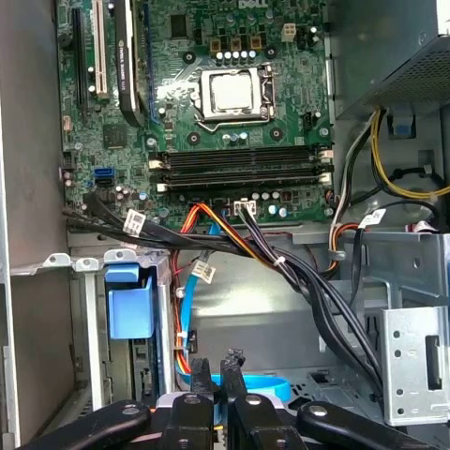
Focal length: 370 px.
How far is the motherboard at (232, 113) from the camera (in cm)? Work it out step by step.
Actual size ≈ 24.3 cm
Opposite edges: (62, 113), (328, 113)
Size in pixels = 328 − 62 = 266 px
Distance = focal length × actual size ÷ size in pixels = 370 × 24.3 ÷ 266 = 33.8 cm
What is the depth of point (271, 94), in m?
0.336
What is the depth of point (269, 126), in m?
0.337
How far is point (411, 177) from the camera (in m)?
0.345
